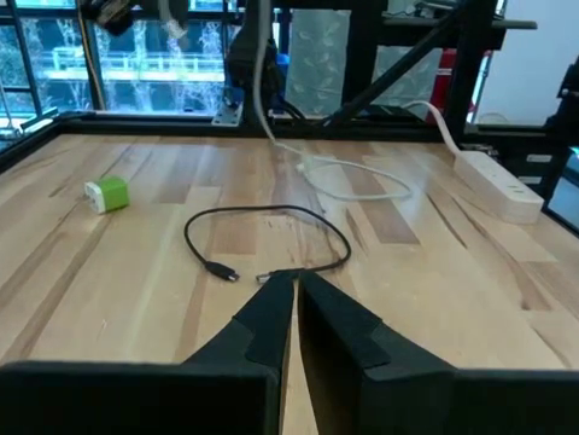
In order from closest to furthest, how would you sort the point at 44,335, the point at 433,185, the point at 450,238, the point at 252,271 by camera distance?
the point at 44,335, the point at 252,271, the point at 450,238, the point at 433,185

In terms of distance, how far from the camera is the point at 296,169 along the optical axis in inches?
24.16

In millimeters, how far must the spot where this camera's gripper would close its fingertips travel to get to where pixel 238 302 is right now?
231

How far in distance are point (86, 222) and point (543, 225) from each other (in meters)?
0.545

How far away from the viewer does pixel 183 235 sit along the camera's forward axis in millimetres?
420

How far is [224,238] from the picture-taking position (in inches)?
16.46

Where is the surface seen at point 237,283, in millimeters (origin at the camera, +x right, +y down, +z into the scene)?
(-48, 60, 354)

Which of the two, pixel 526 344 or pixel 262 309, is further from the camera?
pixel 526 344

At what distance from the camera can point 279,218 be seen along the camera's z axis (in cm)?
46.9

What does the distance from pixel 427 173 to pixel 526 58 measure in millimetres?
2207

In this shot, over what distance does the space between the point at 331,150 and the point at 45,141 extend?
50.9 centimetres

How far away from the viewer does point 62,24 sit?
2659mm

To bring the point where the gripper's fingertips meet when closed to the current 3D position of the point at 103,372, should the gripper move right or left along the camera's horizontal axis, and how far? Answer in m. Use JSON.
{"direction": "left", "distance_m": 0.018}

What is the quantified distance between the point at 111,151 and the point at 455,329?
1.909 feet

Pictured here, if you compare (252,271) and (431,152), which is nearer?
(252,271)

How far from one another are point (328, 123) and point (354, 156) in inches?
4.76

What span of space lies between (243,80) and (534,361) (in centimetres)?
58.3

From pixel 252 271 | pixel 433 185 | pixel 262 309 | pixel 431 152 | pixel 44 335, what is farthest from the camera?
pixel 431 152

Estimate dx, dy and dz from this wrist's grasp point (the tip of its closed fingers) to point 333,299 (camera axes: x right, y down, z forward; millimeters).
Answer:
(8, -3, -24)

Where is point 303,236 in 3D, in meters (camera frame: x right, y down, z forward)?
(0.014, 0.021, 0.434)

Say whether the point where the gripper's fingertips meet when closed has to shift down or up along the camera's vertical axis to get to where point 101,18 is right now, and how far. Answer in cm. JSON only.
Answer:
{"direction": "up", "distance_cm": 23.6}

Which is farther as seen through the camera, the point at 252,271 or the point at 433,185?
the point at 433,185

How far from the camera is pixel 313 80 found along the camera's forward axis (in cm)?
239.5

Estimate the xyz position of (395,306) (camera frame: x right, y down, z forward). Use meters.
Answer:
(0.090, 0.076, 0.341)

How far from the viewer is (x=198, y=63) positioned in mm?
2763

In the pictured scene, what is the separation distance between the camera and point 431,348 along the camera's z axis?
0.300 metres

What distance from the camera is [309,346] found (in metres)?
0.087
